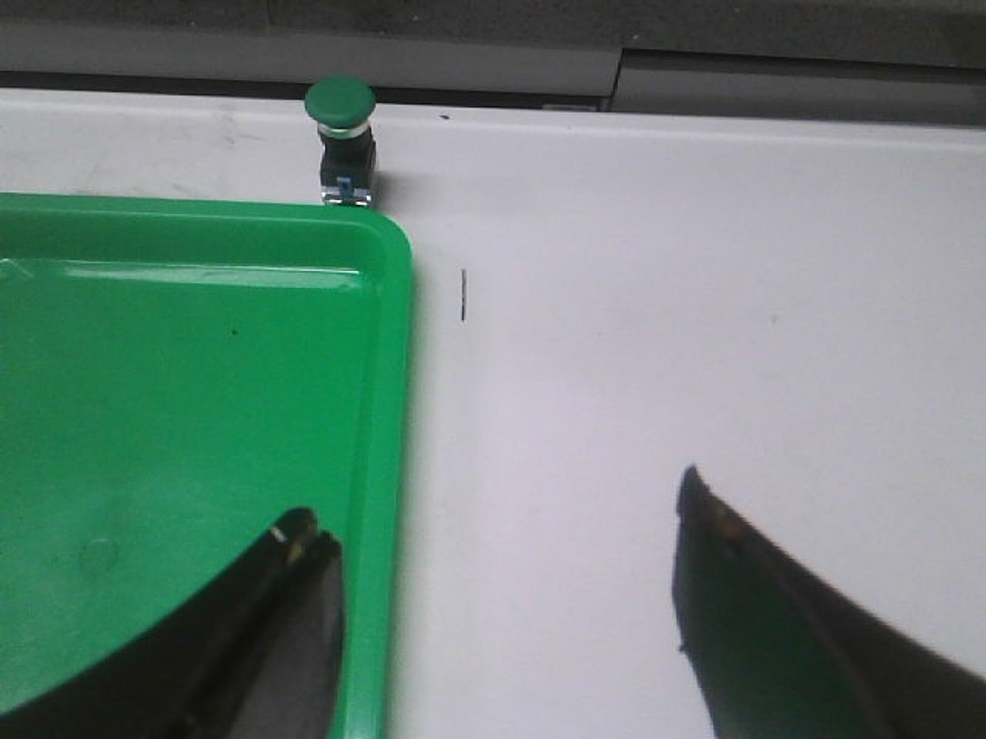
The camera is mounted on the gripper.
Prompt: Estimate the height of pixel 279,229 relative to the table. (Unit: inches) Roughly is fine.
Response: 1 inch.

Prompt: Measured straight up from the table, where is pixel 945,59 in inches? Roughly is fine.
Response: 2 inches.

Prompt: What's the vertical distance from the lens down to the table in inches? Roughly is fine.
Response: 14 inches.

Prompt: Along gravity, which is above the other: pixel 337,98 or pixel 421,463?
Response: Pixel 337,98.

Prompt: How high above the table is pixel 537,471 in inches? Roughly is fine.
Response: 0 inches.

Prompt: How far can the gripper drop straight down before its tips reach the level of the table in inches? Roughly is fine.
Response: 9 inches.

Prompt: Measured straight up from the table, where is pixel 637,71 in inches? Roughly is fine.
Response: 1 inch.

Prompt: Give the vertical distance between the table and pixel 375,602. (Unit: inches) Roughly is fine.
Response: 1 inch.

